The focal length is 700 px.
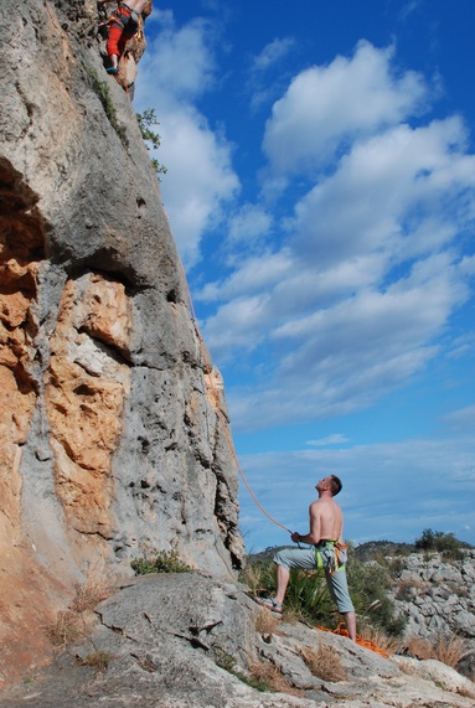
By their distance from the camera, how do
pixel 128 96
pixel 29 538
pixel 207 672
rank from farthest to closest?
pixel 128 96, pixel 29 538, pixel 207 672

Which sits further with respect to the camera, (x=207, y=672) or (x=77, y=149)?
(x=77, y=149)

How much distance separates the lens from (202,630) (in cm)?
660

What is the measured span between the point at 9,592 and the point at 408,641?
7.88m

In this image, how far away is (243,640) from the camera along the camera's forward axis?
6923 mm

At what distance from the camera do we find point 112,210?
899 centimetres

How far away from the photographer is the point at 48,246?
26.3ft

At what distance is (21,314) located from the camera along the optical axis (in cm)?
796

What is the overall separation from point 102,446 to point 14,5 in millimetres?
5170

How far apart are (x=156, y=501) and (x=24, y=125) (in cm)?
518

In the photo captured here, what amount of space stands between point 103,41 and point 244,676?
32.4ft

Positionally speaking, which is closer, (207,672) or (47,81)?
(207,672)

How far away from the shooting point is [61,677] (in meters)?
5.92

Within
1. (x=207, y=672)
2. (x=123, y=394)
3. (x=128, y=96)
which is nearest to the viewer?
(x=207, y=672)

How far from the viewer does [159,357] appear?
1019 cm

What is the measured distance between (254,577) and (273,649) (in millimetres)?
4506

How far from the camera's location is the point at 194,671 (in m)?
6.05

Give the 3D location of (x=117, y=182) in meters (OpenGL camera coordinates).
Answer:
(-1.59, 2.26, -9.11)

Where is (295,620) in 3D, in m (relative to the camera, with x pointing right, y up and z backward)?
(0.72, -3.29, -8.84)

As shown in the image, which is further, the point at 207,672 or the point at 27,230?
the point at 27,230

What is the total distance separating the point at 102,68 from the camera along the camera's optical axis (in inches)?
405

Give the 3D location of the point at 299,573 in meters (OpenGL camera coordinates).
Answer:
(0.94, -3.32, -10.79)

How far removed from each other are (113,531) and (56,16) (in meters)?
6.50
